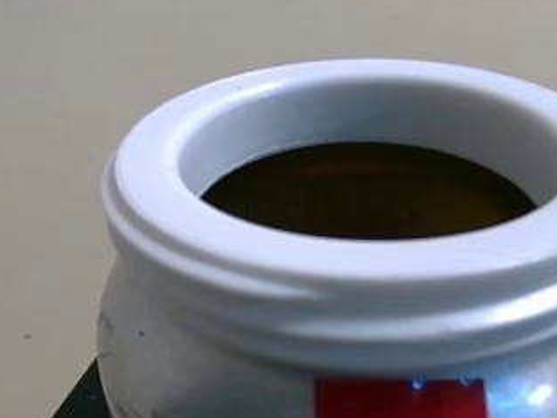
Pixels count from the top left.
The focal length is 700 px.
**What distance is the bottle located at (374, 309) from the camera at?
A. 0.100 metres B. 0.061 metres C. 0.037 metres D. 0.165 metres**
B

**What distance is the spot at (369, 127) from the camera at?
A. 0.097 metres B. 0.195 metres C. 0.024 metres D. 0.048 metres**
A

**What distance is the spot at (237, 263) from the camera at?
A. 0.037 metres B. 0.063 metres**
B

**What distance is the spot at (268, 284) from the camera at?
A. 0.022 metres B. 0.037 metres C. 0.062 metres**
C

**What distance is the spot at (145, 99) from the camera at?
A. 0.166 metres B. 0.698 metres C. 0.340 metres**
C

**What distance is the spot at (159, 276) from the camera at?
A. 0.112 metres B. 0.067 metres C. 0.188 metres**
B

